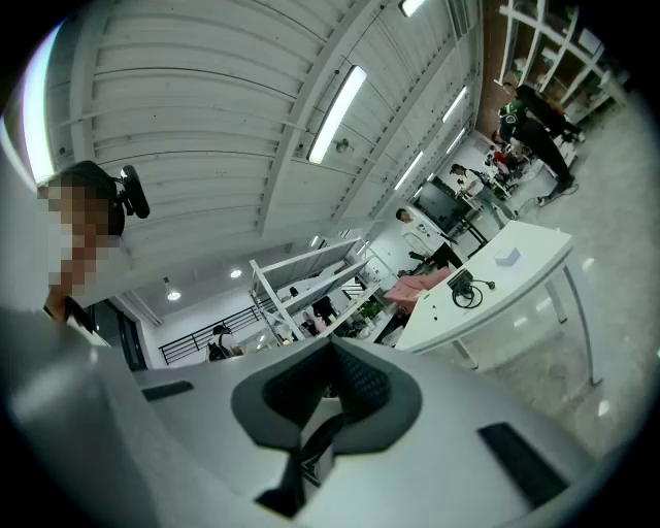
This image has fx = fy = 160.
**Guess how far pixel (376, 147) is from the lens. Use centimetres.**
257.6 centimetres

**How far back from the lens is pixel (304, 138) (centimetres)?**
169.8 centimetres

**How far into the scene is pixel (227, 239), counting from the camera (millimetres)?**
2025 millimetres

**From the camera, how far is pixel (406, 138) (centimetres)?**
287.9 centimetres

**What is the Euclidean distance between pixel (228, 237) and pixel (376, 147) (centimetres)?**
309.5 centimetres

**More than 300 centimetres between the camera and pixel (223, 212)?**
No

